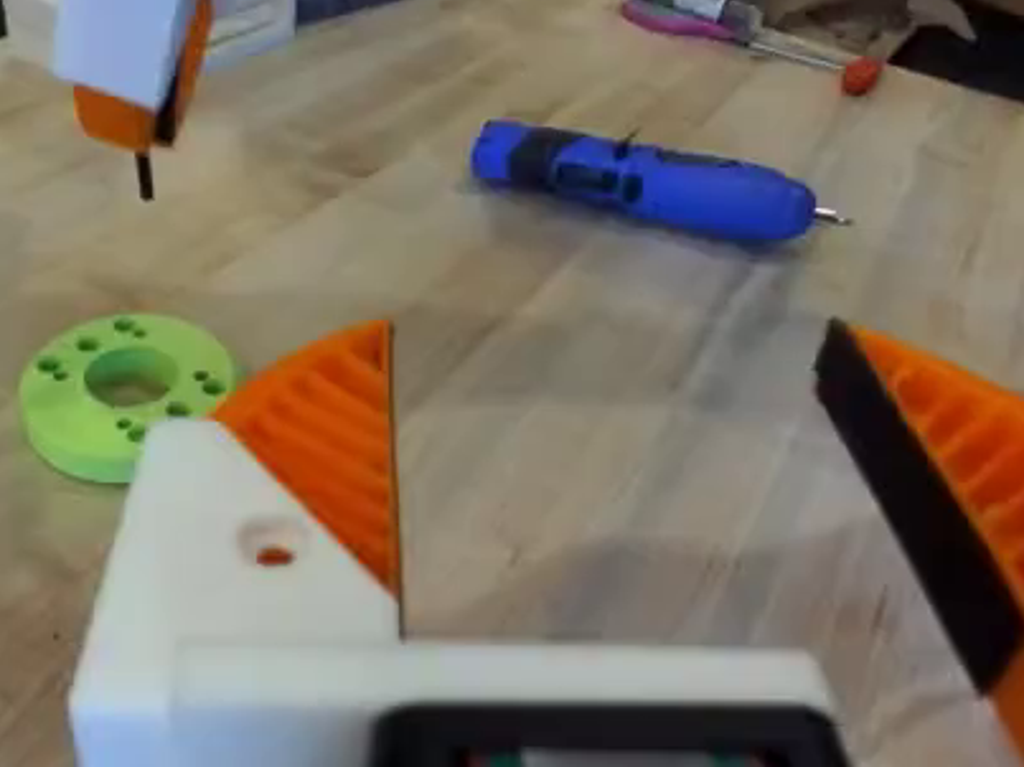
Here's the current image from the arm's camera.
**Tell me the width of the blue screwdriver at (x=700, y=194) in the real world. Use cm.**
About 4.3 cm.

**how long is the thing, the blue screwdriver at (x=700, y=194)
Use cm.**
About 23.2 cm.

